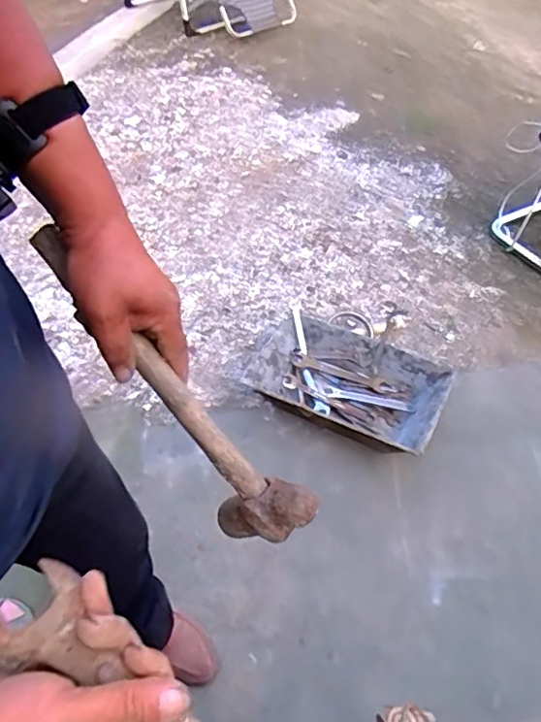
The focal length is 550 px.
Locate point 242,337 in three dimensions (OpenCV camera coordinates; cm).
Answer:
(-8.4, -7.2, 168.3)

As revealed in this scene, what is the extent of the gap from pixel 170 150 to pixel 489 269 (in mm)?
1395

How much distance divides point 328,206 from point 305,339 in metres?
0.764

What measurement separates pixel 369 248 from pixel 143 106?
139.8 centimetres

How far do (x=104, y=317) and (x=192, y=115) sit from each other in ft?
8.009

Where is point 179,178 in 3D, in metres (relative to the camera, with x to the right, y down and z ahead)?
(-0.367, -0.740, 2.247)

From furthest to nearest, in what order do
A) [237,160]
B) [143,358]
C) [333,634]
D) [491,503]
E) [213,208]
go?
[237,160], [213,208], [491,503], [333,634], [143,358]

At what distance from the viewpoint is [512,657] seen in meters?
1.045

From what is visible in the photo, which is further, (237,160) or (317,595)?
(237,160)

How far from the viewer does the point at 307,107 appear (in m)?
2.647

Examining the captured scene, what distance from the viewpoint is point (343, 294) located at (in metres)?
1.793

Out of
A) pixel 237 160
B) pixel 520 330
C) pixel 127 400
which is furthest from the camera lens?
pixel 237 160

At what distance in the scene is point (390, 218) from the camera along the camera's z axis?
2.054 metres

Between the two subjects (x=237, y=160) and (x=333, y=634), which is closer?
(x=333, y=634)

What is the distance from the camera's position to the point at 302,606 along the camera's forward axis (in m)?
1.154

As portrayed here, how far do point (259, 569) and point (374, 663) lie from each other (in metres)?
0.291

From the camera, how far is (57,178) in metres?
0.390

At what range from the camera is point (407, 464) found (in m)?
1.335

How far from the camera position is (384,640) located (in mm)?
1110

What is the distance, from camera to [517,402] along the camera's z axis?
1457 millimetres

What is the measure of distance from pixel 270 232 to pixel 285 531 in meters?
1.682

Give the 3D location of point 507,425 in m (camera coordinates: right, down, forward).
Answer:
(0.604, 0.164, 1.413)

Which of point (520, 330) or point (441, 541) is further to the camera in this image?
point (520, 330)
